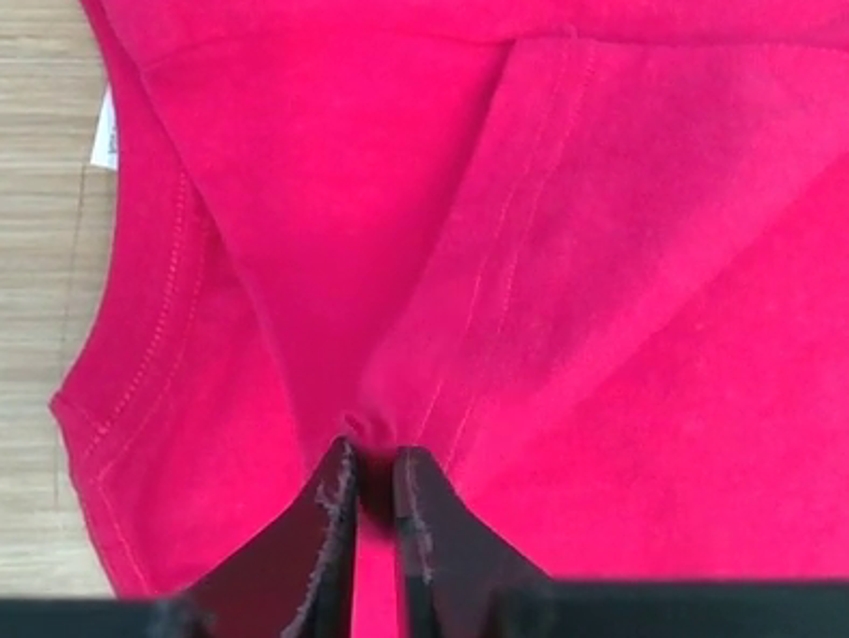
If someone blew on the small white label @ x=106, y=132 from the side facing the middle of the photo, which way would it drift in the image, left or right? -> Left.
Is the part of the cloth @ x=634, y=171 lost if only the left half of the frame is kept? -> Yes.
